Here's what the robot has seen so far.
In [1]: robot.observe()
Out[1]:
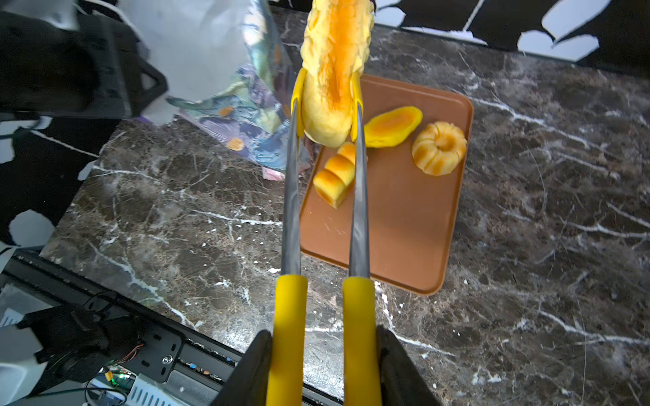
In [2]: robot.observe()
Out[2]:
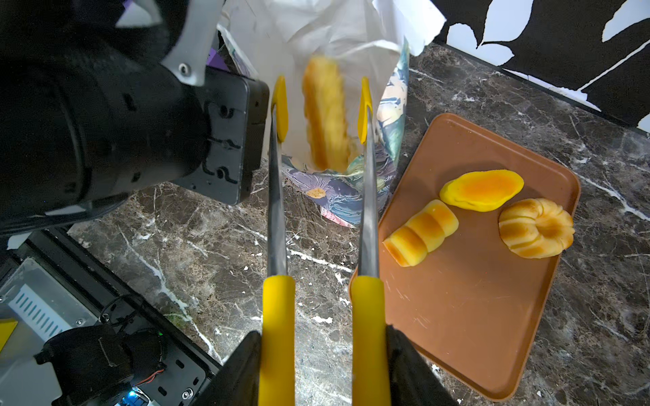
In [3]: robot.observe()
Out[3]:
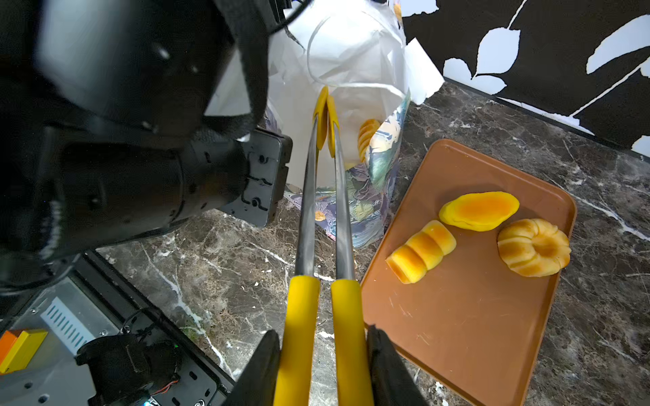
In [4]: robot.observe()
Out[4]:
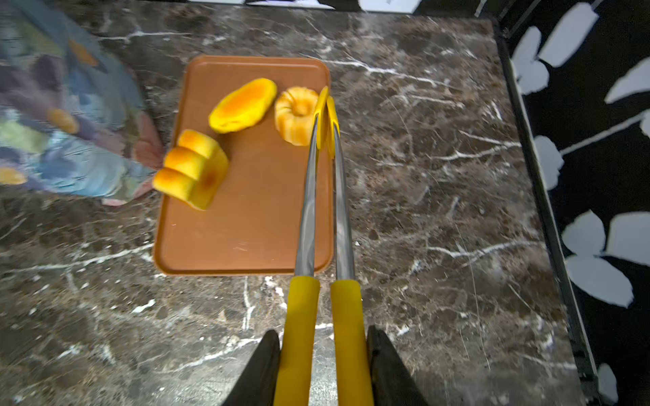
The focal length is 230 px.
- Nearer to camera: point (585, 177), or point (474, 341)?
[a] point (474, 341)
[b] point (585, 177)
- a
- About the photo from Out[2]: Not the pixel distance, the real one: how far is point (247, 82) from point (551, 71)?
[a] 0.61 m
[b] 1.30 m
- a
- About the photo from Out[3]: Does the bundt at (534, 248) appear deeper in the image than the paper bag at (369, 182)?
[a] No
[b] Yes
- b
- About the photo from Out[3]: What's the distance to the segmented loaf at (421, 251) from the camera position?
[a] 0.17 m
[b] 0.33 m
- b
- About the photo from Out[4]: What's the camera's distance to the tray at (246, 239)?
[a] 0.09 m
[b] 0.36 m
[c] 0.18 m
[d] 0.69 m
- b
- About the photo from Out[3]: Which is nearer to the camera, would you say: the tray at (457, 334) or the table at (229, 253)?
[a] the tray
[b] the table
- a
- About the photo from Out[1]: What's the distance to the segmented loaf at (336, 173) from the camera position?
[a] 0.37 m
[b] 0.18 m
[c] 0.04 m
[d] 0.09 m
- a
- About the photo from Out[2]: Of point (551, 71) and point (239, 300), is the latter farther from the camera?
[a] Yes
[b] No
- b
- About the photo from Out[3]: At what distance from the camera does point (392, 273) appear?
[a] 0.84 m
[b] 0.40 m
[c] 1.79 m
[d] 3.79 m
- b
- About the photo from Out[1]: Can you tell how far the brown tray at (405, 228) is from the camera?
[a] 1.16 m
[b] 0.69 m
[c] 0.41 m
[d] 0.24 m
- c
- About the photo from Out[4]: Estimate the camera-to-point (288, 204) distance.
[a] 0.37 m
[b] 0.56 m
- a
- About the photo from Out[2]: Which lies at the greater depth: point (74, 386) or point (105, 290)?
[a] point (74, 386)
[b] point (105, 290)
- b
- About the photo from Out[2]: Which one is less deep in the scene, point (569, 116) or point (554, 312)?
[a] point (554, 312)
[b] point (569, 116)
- a
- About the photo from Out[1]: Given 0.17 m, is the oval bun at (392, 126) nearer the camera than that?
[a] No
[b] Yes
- a
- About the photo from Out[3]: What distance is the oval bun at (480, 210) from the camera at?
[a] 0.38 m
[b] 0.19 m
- a
